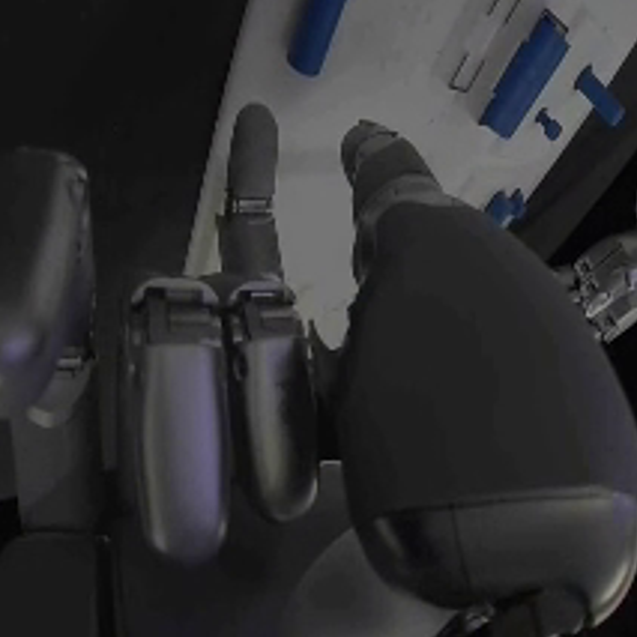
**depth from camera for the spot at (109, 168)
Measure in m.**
0.146 m from the camera.

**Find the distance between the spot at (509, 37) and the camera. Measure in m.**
Approximately 0.182 m.

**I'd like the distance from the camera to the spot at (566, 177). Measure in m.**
The depth is 0.441 m.

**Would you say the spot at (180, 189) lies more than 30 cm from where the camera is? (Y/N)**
N

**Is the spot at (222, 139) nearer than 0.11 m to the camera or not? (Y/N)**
N

